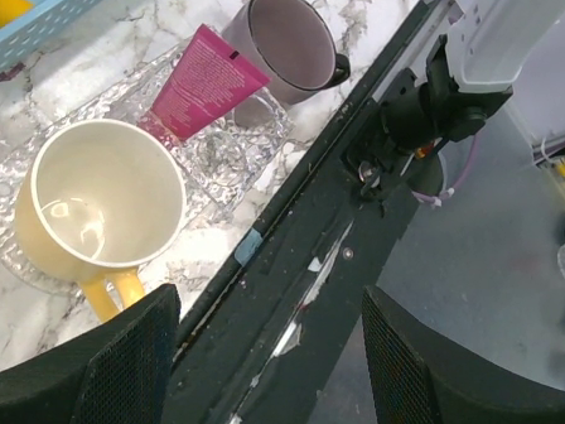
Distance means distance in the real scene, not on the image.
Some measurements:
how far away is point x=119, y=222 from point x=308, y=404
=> ~22.3 centimetres.
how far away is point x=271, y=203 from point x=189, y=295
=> ~12.3 centimetres.
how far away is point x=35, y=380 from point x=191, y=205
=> ~32.9 centimetres.
